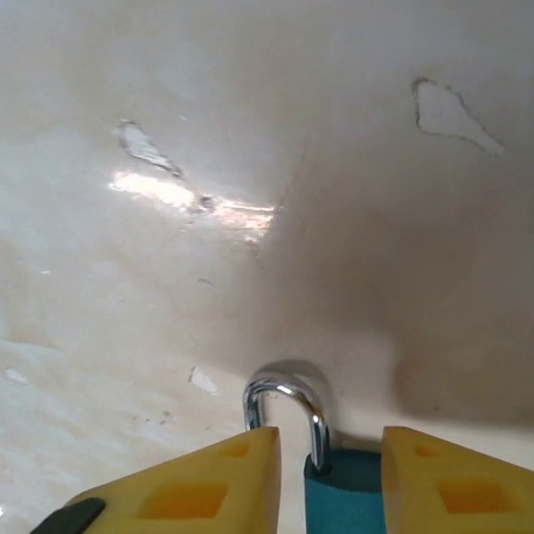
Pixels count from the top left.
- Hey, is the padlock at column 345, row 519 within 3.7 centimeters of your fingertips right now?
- Yes
